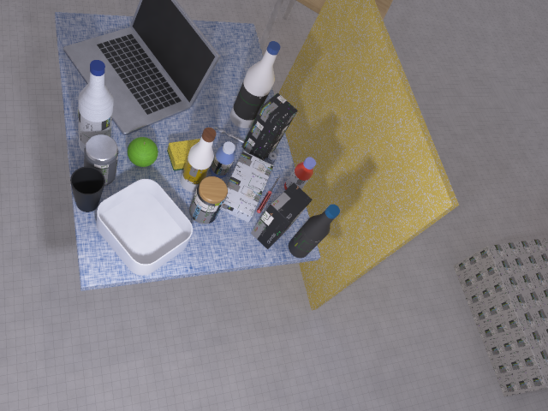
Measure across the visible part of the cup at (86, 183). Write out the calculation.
Actual size ≈ 10.3 cm
Endpoints: (79, 208), (92, 167)
Size in pixels = √((92 − 79)² + (208 − 167)²) = 43 px
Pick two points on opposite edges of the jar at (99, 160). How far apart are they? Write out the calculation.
Actual size ≈ 7.4 cm
Endpoints: (84, 160), (117, 160)
Size in pixels = 117 − 84 = 33 px
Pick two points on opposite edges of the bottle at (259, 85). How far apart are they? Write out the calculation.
Actual size ≈ 7.4 cm
Endpoints: (245, 78), (270, 90)
Size in pixels = √((270 − 245)² + (90 − 78)²) = 28 px
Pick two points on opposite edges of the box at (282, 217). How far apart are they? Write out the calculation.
Actual size ≈ 6.8 cm
Endpoints: (270, 205), (290, 225)
Size in pixels = √((290 − 270)² + (225 − 205)²) = 28 px
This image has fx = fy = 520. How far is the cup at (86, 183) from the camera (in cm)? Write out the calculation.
Distance from the camera = focal length × actual size / size in pixels = 520 × 10.3 / 43 = 124.6 cm
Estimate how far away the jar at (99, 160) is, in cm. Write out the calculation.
Distance from the camera = focal length × actual size / size in pixels = 520 × 7.4 / 33 = 116.6 cm
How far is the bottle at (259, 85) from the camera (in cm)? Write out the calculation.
Distance from the camera = focal length × actual size / size in pixels = 520 × 7.4 / 28 = 137.4 cm
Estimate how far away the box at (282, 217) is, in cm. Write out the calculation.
Distance from the camera = focal length × actual size / size in pixels = 520 × 6.8 / 28 = 126.3 cm
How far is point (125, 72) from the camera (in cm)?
146.2
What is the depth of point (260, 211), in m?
1.401
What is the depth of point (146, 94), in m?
1.451
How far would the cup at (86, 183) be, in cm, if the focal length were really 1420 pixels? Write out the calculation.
Distance from the camera = focal length × actual size / size in pixels = 1420 × 10.3 / 43 = 340.1 cm
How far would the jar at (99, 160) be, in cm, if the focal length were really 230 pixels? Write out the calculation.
Distance from the camera = focal length × actual size / size in pixels = 230 × 7.4 / 33 = 51.6 cm
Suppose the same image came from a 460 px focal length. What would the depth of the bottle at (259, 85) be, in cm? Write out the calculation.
Distance from the camera = focal length × actual size / size in pixels = 460 × 7.4 / 28 = 121.6 cm
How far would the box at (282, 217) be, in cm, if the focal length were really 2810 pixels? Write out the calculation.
Distance from the camera = focal length × actual size / size in pixels = 2810 × 6.8 / 28 = 682.4 cm
